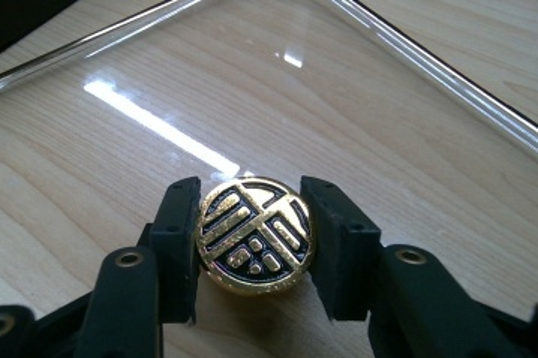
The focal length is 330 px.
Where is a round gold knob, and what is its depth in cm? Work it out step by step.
Location: (255, 243)
Edge pixels: (243, 179), (264, 292)
Apparent size = √((264 - 243)² + (292 - 179)²) = 115 px
Actual size ≈ 3.2 cm
Distance from the camera = focal length · actual size / apparent size = 330 · 3.2 / 115 = 9.2 cm
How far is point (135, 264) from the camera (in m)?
0.067
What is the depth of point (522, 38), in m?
0.172
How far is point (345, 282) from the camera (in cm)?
7.4
